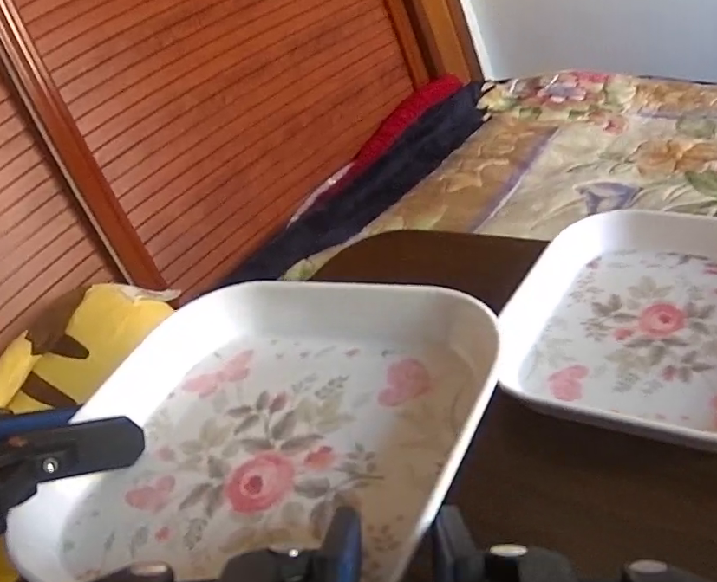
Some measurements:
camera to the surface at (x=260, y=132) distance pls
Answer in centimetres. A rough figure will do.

Looks like 99 centimetres.

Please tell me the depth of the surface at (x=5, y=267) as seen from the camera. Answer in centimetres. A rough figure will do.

Looks like 75 centimetres.

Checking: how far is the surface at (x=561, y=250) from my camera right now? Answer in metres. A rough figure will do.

Maybe 0.33 metres.

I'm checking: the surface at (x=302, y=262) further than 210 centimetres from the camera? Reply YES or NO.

NO

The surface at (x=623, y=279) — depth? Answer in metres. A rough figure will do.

Close to 0.32 metres.

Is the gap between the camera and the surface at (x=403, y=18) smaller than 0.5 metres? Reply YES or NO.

NO

